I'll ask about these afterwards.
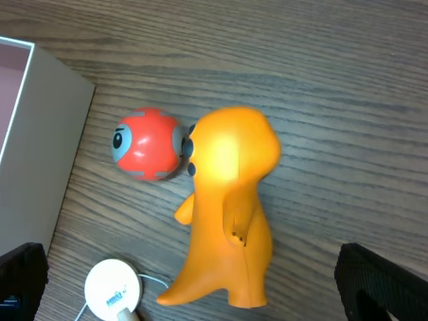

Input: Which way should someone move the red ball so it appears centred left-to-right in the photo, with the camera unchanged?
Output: Right
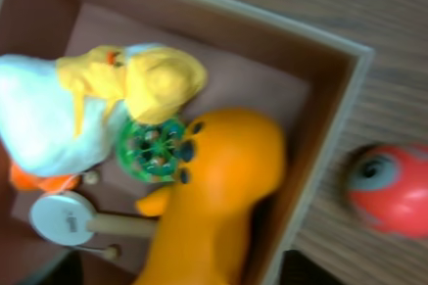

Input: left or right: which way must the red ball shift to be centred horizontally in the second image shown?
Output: Left
